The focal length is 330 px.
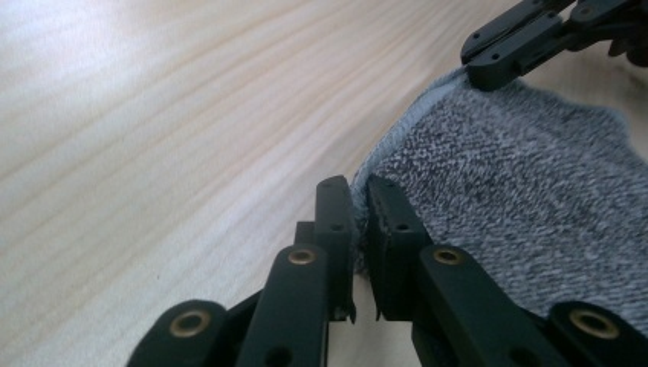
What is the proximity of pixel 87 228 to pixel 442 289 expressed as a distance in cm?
10.0

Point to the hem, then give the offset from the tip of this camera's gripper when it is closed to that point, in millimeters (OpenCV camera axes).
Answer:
[359,190], offset (2, -5, -10)

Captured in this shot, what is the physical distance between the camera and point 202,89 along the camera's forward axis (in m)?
0.135

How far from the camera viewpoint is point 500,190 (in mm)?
120

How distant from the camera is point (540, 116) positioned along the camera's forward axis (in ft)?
0.526

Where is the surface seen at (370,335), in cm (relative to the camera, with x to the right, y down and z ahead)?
(1.4, 4.7, 10.2)

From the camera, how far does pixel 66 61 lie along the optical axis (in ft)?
0.413

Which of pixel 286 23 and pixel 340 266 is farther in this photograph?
pixel 286 23

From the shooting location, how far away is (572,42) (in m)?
0.146

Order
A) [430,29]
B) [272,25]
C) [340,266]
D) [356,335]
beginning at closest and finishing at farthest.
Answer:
[340,266]
[356,335]
[272,25]
[430,29]

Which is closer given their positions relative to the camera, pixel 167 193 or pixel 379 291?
pixel 379 291

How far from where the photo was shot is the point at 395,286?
7.6 centimetres

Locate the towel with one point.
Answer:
[521, 201]

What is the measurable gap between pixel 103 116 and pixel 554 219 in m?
0.166

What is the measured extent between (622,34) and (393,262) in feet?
0.521

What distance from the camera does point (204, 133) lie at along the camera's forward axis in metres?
0.125

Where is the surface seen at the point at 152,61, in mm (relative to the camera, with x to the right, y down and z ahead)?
(-71, -50, 136)

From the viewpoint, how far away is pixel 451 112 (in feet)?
0.481

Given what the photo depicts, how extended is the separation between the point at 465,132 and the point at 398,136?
0.097 feet
